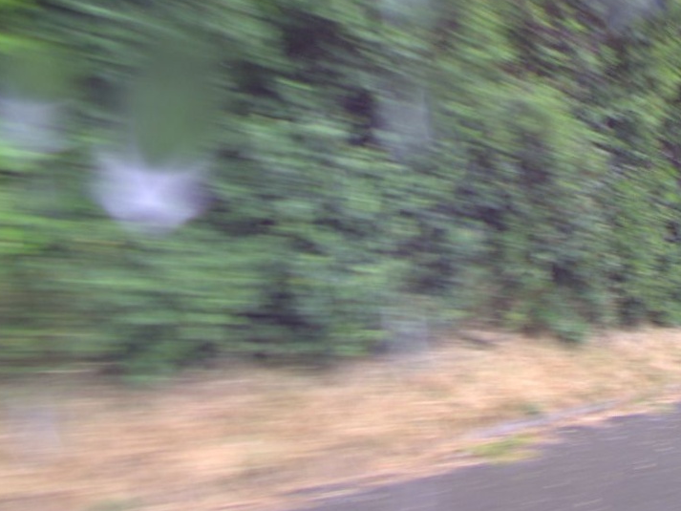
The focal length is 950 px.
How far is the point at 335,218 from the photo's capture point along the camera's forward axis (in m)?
6.83

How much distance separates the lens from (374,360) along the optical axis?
727 centimetres

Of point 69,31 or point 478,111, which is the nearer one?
point 69,31

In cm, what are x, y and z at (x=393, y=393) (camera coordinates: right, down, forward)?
(36, 94, 682)

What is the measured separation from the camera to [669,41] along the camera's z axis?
34.1 ft

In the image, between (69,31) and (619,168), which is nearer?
(69,31)

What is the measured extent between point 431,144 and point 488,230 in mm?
1314

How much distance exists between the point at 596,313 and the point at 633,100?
2107 millimetres

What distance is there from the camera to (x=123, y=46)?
17.4 ft

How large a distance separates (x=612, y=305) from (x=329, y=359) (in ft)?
14.2

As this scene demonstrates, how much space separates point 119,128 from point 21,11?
992mm

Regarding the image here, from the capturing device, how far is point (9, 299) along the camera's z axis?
498cm

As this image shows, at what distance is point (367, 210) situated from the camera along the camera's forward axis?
6.89 meters

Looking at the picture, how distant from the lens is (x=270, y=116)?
6.95 m

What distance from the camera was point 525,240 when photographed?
28.6 ft

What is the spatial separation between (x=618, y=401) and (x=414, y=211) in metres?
2.65

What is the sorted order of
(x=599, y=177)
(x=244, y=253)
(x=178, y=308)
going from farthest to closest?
1. (x=599, y=177)
2. (x=244, y=253)
3. (x=178, y=308)

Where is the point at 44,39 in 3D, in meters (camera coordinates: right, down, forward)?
(-1.67, -1.17, 5.20)

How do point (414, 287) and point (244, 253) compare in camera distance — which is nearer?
point (244, 253)

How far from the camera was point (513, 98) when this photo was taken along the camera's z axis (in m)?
8.03

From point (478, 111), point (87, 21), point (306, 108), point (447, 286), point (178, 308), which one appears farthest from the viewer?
point (447, 286)

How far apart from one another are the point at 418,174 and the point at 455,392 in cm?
160

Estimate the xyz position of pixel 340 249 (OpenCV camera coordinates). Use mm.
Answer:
(-11, -38, 6585)
